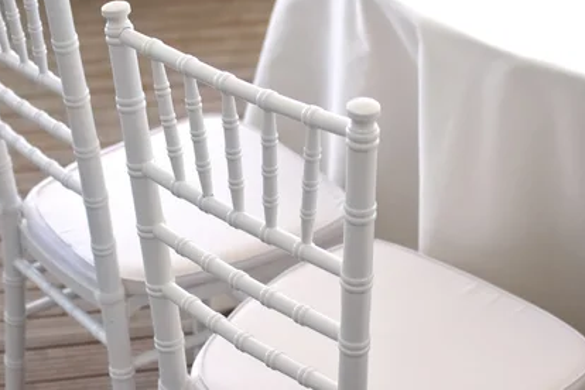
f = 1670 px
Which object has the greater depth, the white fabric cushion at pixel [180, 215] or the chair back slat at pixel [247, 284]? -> white fabric cushion
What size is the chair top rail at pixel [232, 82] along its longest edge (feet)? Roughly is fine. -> 1
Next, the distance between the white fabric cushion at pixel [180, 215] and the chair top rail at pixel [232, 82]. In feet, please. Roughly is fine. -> 2
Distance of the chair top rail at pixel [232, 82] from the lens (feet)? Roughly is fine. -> 6
